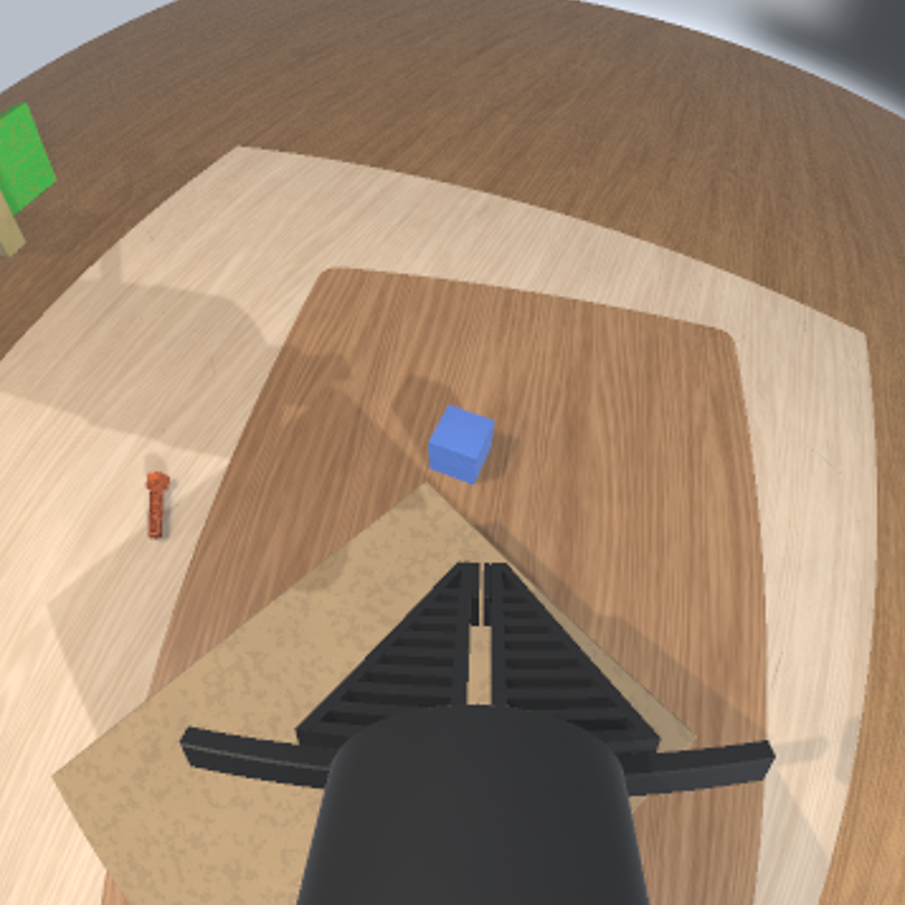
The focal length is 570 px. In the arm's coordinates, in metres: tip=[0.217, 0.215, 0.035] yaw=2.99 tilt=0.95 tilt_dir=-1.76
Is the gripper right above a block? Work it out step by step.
Block: at (460, 444)
Going straight down, the gripper lands at: (476, 605)
Gap right in the picture ≈ -0.008 m
Gap up in the picture ≈ 0.088 m
Picture right, in the arm's axes = (cos(yaw), sin(yaw)) = (cos(2.99), sin(2.99)) = (-0.989, 0.151)
Picture up, in the arm's axes = (-sin(yaw), cos(yaw)) = (-0.151, -0.989)
Move = gap right × picture right + gap up × picture up = -0.008 × (-0.989, 0.151) + 0.088 × (-0.151, -0.989) = (-0.005, -0.088) m
Target = tip + move = (0.217, 0.215) + (-0.005, -0.088) = (0.212, 0.127) m
Length of the move = √((-0.005)² + (-0.088)²) = 0.088 m
Lined up (within 0.02 m)? 0.088 ≥ 0.02, so no
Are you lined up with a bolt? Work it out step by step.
Bolt: at (158, 495)
Going straight down, the gripper lands at: (476, 605)
Gap right in the picture ≈ -0.165 m
Gap up in the picture ≈ 0.058 m
Picture right, in the arm's axes = (cos(yaw), sin(yaw)) = (cos(2.99), sin(2.99)) = (-0.989, 0.151)
Picture up, in the arm's axes = (-sin(yaw), cos(yaw)) = (-0.151, -0.989)
Move = gap right × picture right + gap up × picture up = -0.165 × (-0.989, 0.151) + 0.058 × (-0.151, -0.989) = (0.154, -0.082) m
Target = tip + move = (0.217, 0.215) + (0.154, -0.082) = (0.371, 0.133) m
Length of the move = √(0.154² + (-0.082)²) = 0.174 m
Lined up (within 0.02 m)? 0.174 ≥ 0.02, so no
